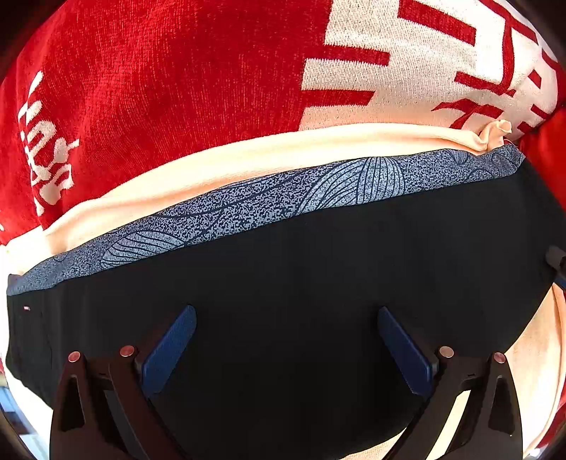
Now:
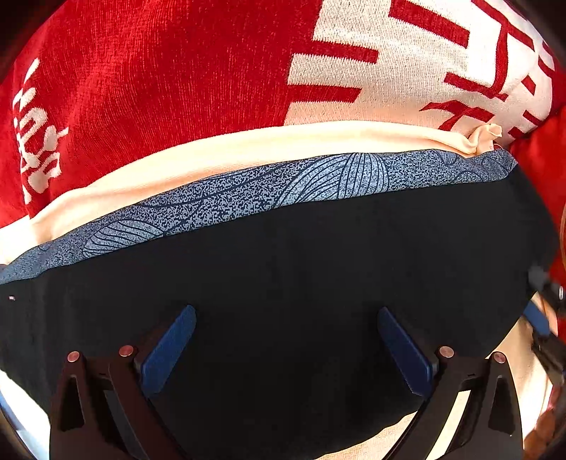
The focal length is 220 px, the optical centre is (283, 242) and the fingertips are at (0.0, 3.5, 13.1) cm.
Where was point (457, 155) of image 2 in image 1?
[468, 153]
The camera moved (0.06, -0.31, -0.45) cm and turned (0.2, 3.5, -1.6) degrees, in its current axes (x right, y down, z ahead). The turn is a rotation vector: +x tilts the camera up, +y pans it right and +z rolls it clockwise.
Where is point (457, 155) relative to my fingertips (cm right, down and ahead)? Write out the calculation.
Match in image 1: (468, 153)
Lens distortion: too large to triangulate
Estimated depth ≈ 13.6 cm
Right of the camera ≈ 15.2 cm
Down from the camera ≈ -7.7 cm
Offset = (right, down, depth) − fingertips = (15.2, -7.7, 13.6) − (0.0, 3.5, 13.1) = (15.2, -11.2, 0.5) cm
Is that point where the fingertips would close? no
